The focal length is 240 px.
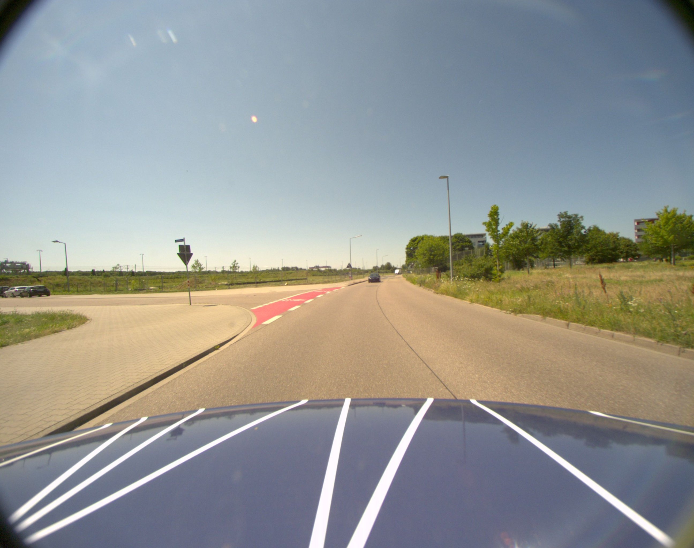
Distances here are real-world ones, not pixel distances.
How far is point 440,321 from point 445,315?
4.12 ft

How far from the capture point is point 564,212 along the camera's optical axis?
125 ft

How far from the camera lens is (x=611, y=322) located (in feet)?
18.9

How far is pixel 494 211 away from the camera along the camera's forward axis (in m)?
15.7

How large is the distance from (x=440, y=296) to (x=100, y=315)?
18371 millimetres

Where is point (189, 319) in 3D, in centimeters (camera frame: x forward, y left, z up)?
(960, 627, -169)

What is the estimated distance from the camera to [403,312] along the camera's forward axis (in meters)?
10.0

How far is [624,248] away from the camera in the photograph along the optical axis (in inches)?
2442

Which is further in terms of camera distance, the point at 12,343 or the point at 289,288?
the point at 289,288

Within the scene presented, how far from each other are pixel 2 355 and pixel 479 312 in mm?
13519

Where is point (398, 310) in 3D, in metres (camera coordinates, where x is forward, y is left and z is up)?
(10.52, -2.18, -1.47)

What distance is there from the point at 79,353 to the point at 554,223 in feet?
170

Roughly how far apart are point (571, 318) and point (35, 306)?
1249 inches

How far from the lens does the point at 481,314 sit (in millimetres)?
9296

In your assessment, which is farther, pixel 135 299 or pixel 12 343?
pixel 135 299

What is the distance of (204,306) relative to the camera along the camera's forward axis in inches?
560

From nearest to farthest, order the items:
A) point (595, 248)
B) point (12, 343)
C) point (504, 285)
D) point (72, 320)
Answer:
point (12, 343) → point (72, 320) → point (504, 285) → point (595, 248)

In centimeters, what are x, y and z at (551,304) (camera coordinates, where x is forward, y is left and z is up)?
(813, -678, -93)

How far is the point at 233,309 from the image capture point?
12.4 m

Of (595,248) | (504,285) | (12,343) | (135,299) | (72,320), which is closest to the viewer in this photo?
(12,343)

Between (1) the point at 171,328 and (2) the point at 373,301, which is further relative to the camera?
(2) the point at 373,301

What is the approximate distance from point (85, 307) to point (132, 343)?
16.7 metres

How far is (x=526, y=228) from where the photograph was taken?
69.6 feet
